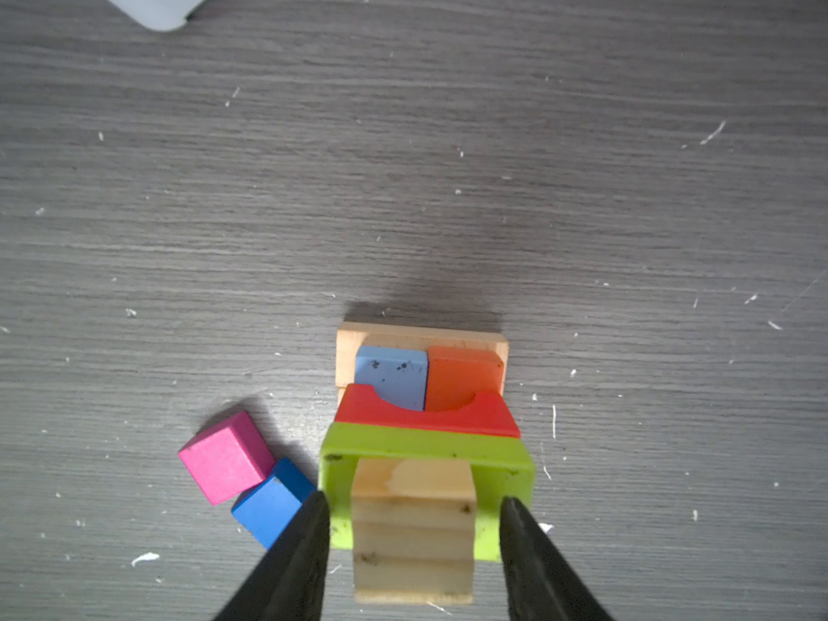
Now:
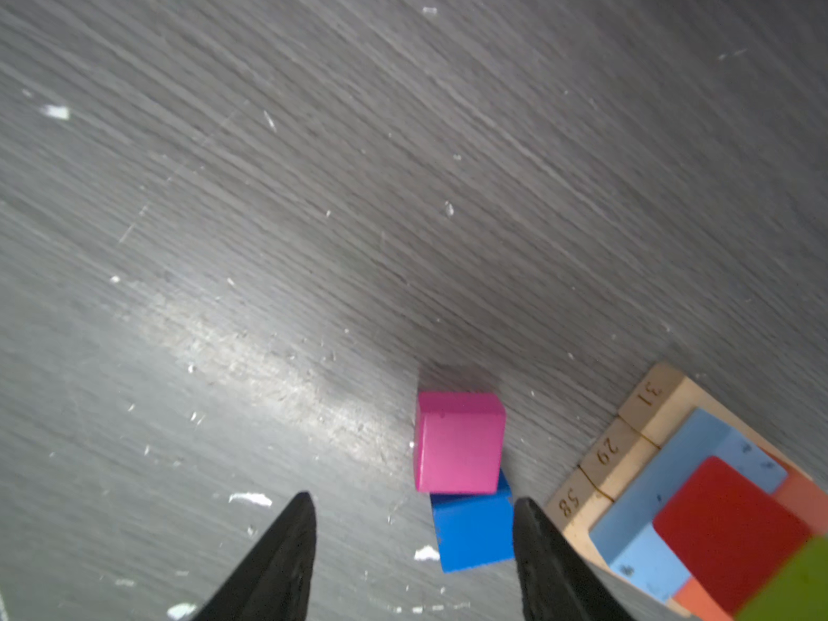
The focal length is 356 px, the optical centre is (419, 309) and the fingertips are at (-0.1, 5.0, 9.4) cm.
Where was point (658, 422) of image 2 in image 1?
[341, 371]
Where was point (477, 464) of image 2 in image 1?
[238, 468]
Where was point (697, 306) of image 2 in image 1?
[343, 266]
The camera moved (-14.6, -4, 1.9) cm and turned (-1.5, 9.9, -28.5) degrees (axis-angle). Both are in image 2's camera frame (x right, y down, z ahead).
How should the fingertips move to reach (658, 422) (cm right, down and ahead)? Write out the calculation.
Same point in image 1: (341, 371)
Lens distortion: small
With the camera's turn undone = (341, 371) rotated by (1.5, -9.9, 28.5) degrees = (257, 302)
Shift in x = 257 − 658 = -401 px
Pixels from centre = 257 − 419 = -162 px
Depth = (focal length × move right − pixels from centre × move ahead) / shift = (356 × (-14.6) − (-162) × 1.9) / (-401) = (-5197.6 − (-307.8)) / (-401) = -4889.8 / (-401) = 12.2 cm
Right of the camera ≈ 8.2 cm
Down from the camera ≈ 3.6 cm
From the fingertips = (right, down, depth) − fingertips = (8.2, 3.6, 12.2) − (-0.1, 5.0, 9.4) = (8.3, -1.4, 2.8) cm
Between the fingers? no
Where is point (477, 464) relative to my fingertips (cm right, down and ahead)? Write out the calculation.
Same point in image 1: (238, 468)
Lens distortion: small
With the camera's turn undone = (238, 468) rotated by (1.5, -9.9, 28.5) degrees = (95, 343)
Shift in x = 95 − 477 = -382 px
Pixels from centre = 95 − 419 = -324 px
Depth = (focal length × move right − pixels from centre × move ahead) / shift = (356 × (-14.6) − (-324) × 1.9) / (-382) = (-5197.6 − (-615.6)) / (-382) = -4582 / (-382) = 12.0 cm
Right of the camera ≈ 2.0 cm
Down from the camera ≈ 4.9 cm
From the fingertips = (right, down, depth) − fingertips = (2.0, 4.9, 12.0) − (-0.1, 5.0, 9.4) = (2.1, -0.1, 2.6) cm
Between the fingers? no
